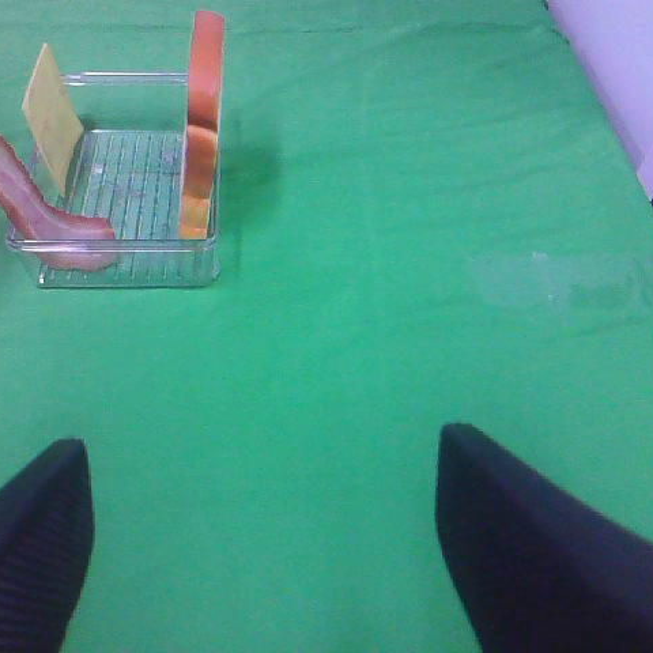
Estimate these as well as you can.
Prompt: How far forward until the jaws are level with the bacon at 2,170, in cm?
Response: Around 32.6 cm

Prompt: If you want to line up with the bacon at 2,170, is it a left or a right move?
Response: Left

